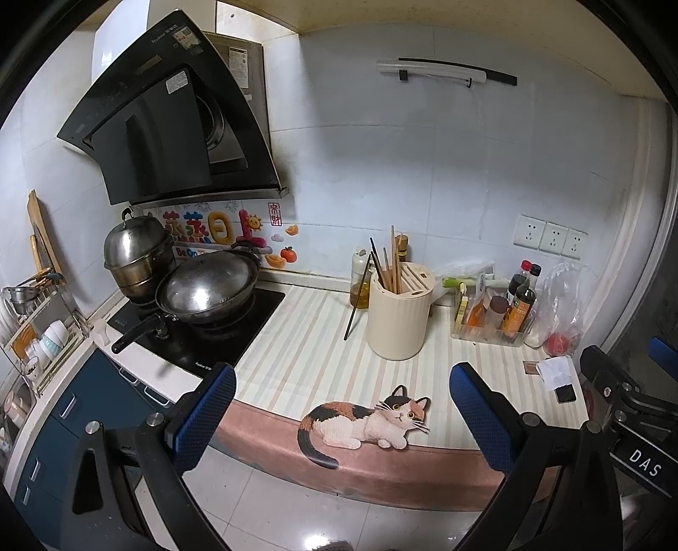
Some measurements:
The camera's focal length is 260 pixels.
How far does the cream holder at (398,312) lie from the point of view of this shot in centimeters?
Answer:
54.0cm
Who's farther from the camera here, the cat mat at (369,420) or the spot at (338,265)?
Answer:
The spot at (338,265)
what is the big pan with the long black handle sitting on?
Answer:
it's sitting on the black stovetop.
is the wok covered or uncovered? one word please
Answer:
covered
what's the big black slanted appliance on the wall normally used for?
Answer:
sucking up cooking smoke and fumes
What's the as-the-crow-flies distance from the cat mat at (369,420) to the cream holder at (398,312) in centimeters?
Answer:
24.2cm
